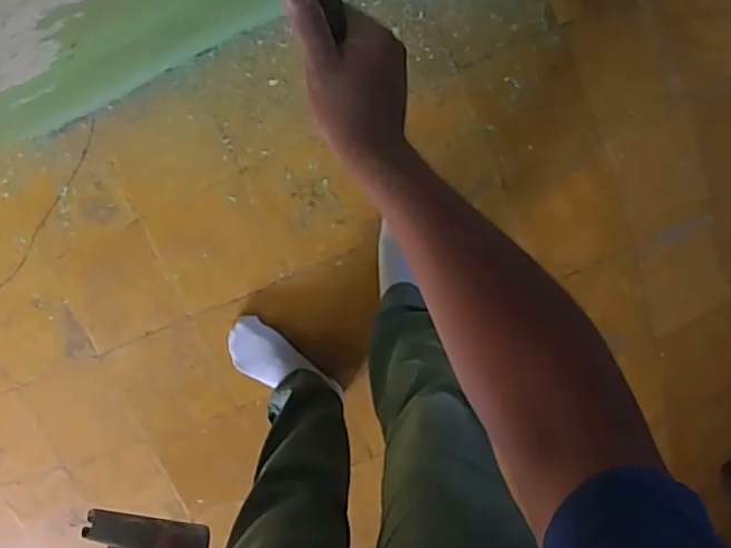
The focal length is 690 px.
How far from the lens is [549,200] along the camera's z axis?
118.0 centimetres

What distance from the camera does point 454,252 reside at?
0.40 metres

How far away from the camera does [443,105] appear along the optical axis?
1110 mm

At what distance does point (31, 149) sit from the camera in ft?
3.53

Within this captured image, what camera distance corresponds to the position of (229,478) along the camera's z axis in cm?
131.6

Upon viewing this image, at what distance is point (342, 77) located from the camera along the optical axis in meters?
0.45

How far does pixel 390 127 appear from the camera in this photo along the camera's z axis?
460mm

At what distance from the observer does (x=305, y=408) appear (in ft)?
3.52

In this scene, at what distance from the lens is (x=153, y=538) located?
45.9 cm

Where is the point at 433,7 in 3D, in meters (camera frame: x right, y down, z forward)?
(0.131, -0.420, 1.055)
